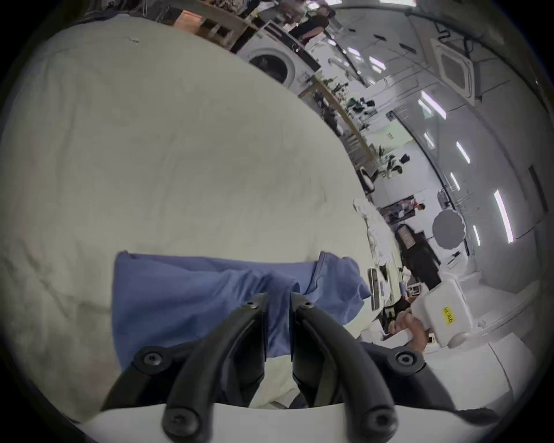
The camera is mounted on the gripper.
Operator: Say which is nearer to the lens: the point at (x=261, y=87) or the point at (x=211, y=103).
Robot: The point at (x=211, y=103) is closer to the camera.
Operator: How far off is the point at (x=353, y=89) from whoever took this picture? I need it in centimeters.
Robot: It's about 480.7 centimeters away.
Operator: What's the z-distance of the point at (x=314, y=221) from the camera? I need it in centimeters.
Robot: The point at (x=314, y=221) sits about 37.7 centimeters away.
